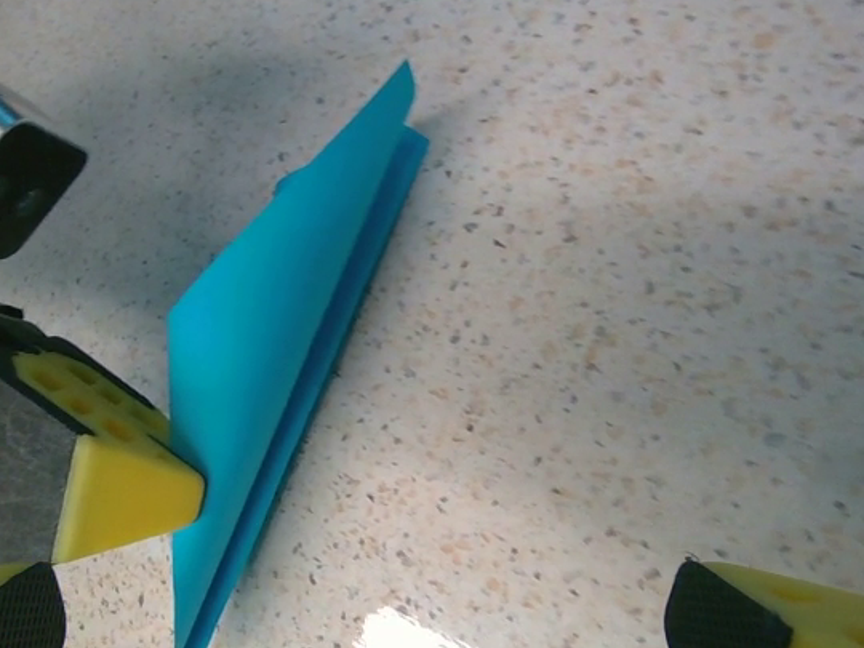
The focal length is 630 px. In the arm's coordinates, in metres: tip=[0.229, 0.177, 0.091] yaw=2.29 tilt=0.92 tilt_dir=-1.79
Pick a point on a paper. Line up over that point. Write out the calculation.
Paper: pixel (280, 348)
Where the gripper would land: (568, 561)
Gap right in the picture ≈ -0.062 m
Gap up in the picture ≈ 0.058 m
Picture right, in the arm's axes = (cos(yaw), sin(yaw)) = (cos(2.29), sin(2.29)) = (-0.659, 0.752)
Picture up, in the arm's axes = (-sin(yaw), cos(yaw)) = (-0.752, -0.659)
Move = gap right × picture right + gap up × picture up = -0.062 × (-0.659, 0.752) + 0.058 × (-0.752, -0.659) = (-0.003, -0.085) m
Target = tip + move = (0.229, 0.177) + (-0.003, -0.085) = (0.226, 0.092) m
Distance to move = √((-0.003)² + (-0.085)²) = 0.085 m
Lined up already (within 0.02 m)? 0.085 ≥ 0.02, so no
